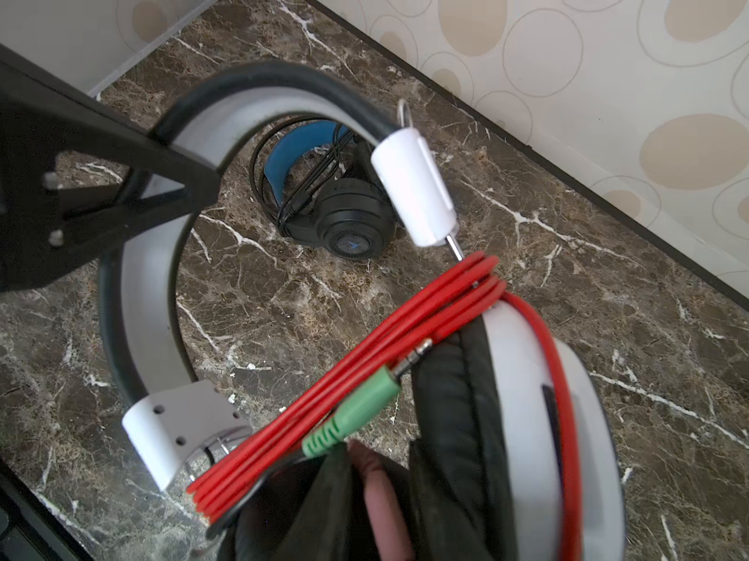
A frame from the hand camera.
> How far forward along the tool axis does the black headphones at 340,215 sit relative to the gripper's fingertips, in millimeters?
About 272 mm.
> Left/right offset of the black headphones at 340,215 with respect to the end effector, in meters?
0.041 m left, approximately.
